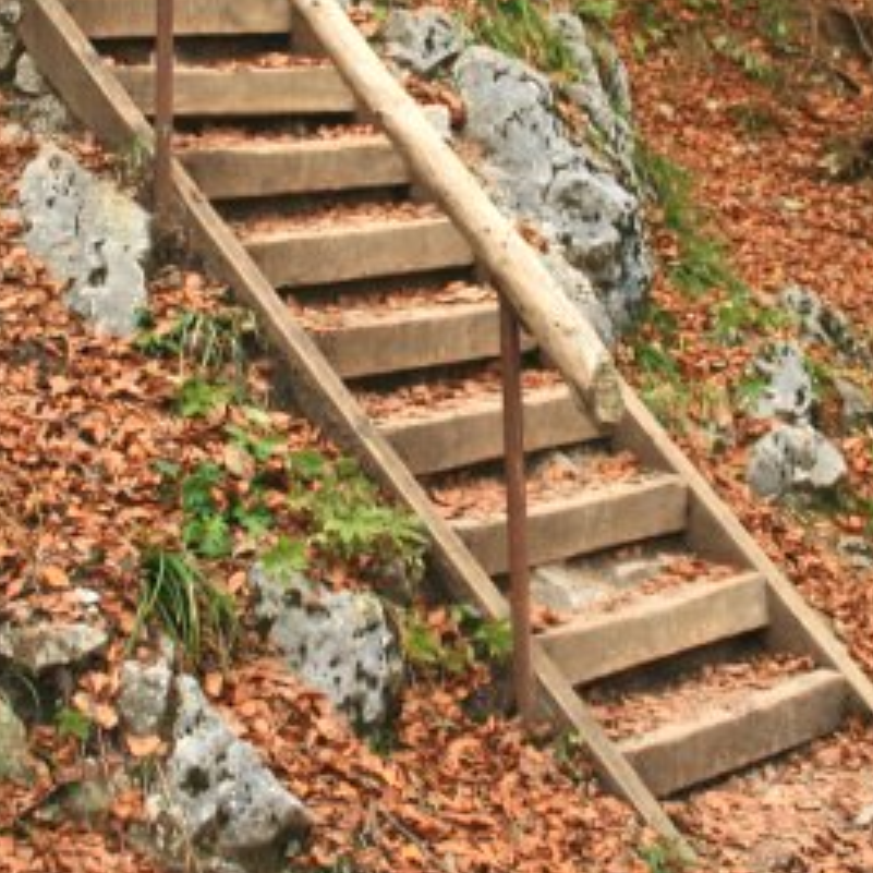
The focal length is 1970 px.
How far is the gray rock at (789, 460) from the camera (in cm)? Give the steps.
Edge pixels: (744, 463), (846, 463)
True size ≈ 37.8 cm
Size in pixels = 846 - 744 = 102 px
Depth = focal length * true size / size in pixels = 1970 * 37.8 / 102 = 730.1 cm
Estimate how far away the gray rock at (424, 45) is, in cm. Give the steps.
Edge pixels: (378, 37), (470, 37)
True size ≈ 37.1 cm
Size in pixels = 470 - 378 = 92 px
Depth = focal length * true size / size in pixels = 1970 * 37.1 / 92 = 794.4 cm
